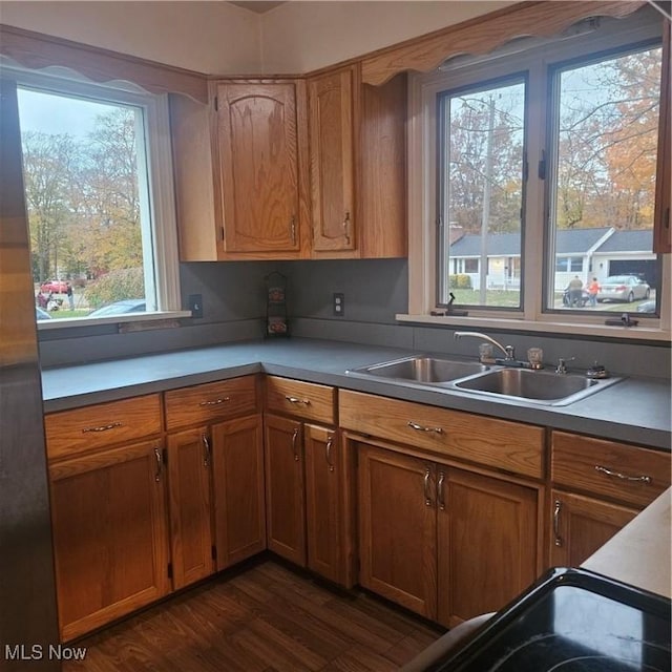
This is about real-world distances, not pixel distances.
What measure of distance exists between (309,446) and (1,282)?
132 cm

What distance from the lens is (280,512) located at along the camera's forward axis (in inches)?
97.2

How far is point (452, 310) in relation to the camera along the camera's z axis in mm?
2580

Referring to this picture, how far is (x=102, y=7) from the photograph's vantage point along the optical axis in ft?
7.75

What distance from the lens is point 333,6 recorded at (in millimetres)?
2596

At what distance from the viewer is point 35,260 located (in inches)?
94.6

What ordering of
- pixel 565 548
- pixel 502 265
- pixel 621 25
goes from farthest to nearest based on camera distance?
pixel 502 265 → pixel 621 25 → pixel 565 548

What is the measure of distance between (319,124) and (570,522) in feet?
6.35

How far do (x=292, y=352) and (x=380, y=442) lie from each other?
744mm

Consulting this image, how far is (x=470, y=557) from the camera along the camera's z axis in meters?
1.88

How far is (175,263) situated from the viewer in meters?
2.85

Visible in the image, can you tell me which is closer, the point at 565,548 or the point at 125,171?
the point at 565,548

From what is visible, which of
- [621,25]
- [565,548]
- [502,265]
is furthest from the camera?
[502,265]

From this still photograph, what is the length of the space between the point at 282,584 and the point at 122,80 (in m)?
2.23

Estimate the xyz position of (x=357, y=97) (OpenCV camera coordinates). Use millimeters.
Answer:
(93, -1030, 2451)

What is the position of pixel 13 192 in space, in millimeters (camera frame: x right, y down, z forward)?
(-773, -343, 1360)

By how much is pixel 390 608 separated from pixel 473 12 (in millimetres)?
2258

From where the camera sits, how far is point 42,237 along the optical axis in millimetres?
2426

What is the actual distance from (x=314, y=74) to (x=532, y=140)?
1038 millimetres

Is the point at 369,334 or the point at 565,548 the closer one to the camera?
the point at 565,548

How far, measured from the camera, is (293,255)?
276 centimetres

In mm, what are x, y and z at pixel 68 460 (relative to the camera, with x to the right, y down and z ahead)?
(-892, 415, 1897)
